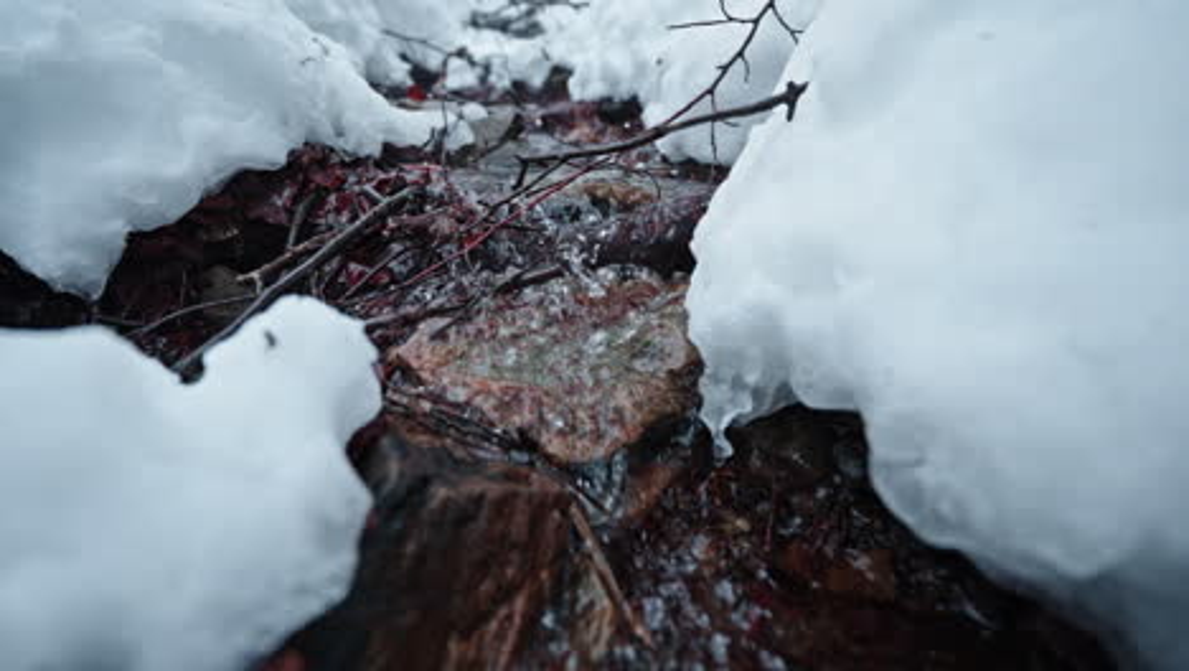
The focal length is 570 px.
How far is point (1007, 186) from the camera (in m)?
0.325
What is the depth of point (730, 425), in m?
0.448
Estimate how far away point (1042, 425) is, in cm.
28.7
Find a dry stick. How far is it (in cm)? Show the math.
Pixel: (674, 128)
Endpoints: (522, 169), (804, 92)
Span in the image = √((804 - 522)² + (169 - 92)²) = 292 px
Physical span ≈ 21.9 cm
Depth = focal length × physical span / span in the image = 570 × 21.9 / 292 = 42.8 cm
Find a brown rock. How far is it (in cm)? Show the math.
Pixel: (567, 364)
Endpoints: (405, 364), (697, 362)
Span in the image = √((697 - 405)² + (364 - 362)²) = 292 px
Physical span ≈ 24.9 cm
Depth = focal length × physical span / span in the image = 570 × 24.9 / 292 = 48.6 cm
